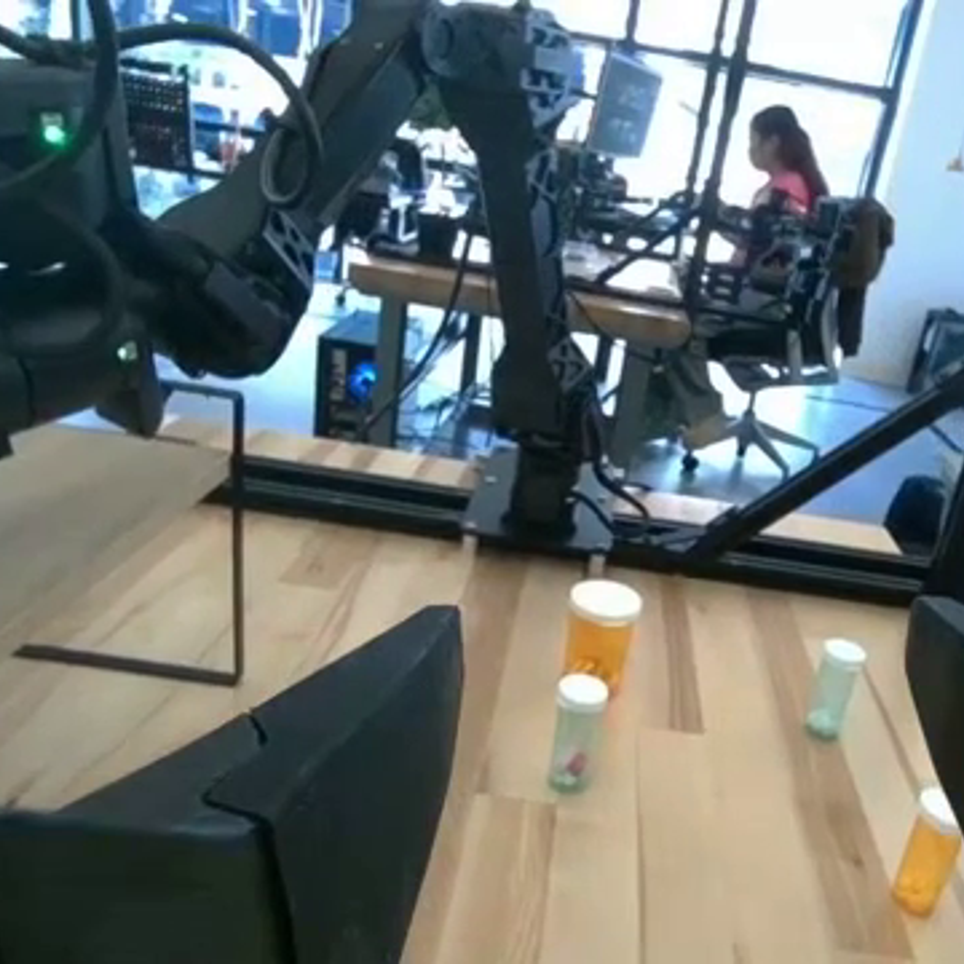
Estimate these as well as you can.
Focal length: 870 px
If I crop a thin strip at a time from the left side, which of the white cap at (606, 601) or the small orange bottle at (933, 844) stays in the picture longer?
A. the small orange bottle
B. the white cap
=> A
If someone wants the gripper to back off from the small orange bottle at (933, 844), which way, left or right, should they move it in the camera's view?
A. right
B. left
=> B
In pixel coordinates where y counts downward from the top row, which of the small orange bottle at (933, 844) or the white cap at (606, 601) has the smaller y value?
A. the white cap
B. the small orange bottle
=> A
